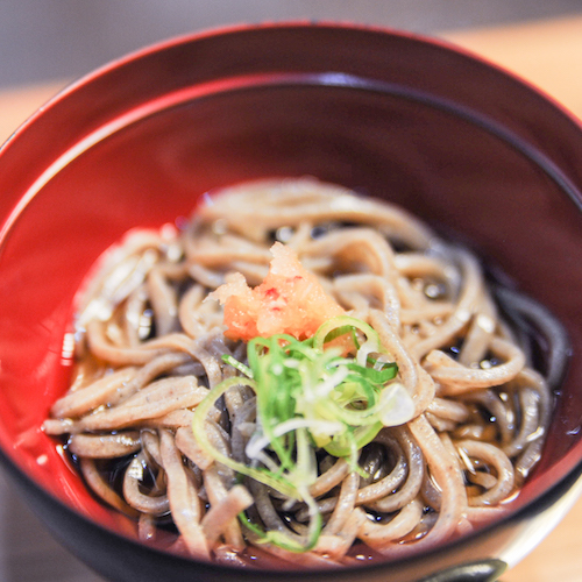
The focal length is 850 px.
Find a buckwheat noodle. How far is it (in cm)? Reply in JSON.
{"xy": [380, 290], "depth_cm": 17.7}
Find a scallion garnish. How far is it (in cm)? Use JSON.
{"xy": [311, 409], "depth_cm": 14.5}
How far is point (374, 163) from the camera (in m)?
0.205
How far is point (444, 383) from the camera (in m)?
0.166
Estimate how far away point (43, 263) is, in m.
0.180
